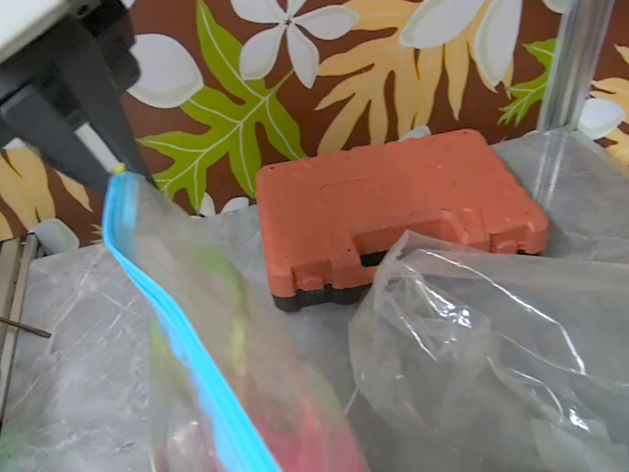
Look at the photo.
quick check: point (122, 76) or point (19, 321) closer to cam? point (122, 76)
Give an estimate of the distance between point (78, 446) and point (361, 6). I need it in cm. Leave out the unit. 52.5
From this vantage point, how far off is point (528, 288) (cm)? Leave out the unit. 33.2
